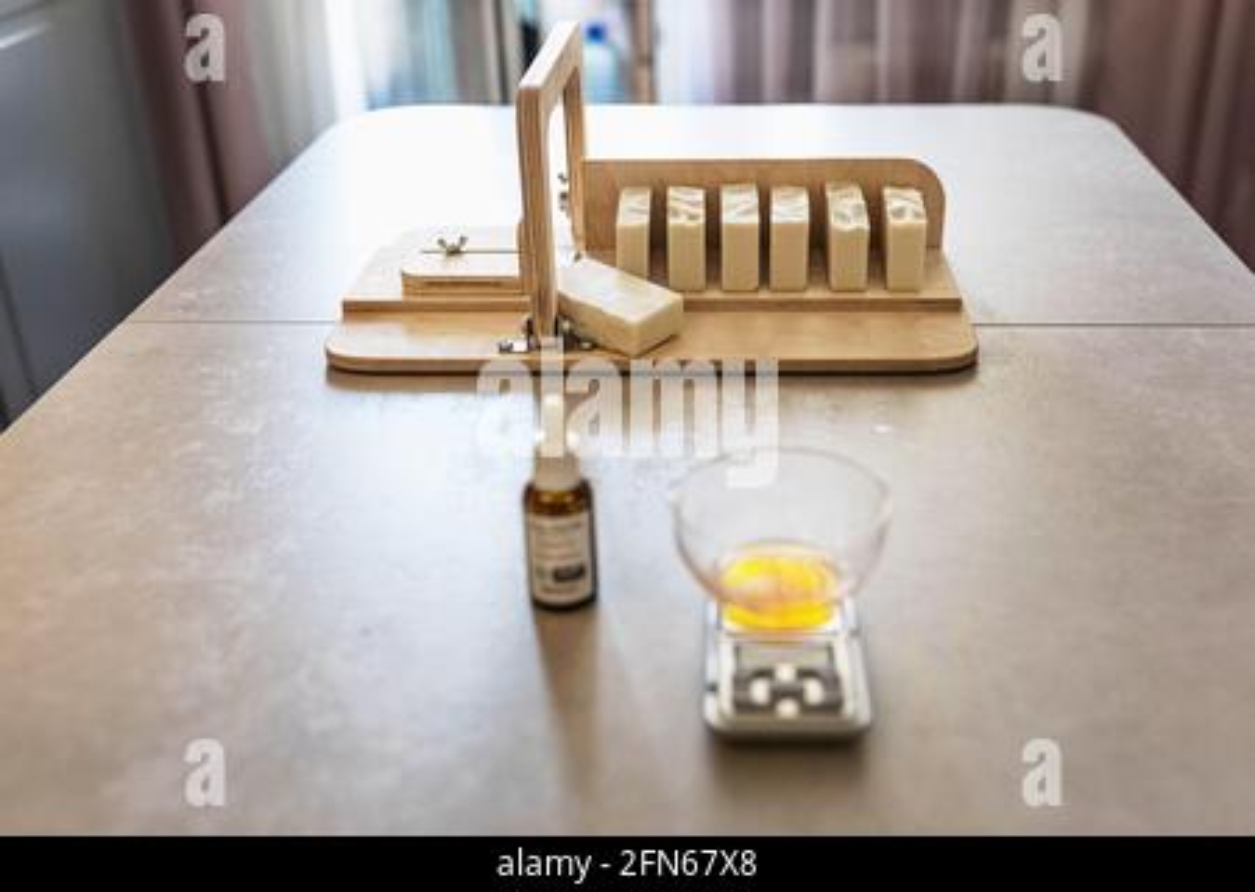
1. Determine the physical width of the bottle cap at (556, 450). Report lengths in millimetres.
approximately 18 mm
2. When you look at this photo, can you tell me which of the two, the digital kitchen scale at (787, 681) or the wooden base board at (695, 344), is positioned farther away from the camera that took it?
the wooden base board
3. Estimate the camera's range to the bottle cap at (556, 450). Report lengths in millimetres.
approximately 971 mm
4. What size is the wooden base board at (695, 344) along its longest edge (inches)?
approximately 15 in
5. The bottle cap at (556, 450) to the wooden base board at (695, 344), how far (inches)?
approximately 12 in
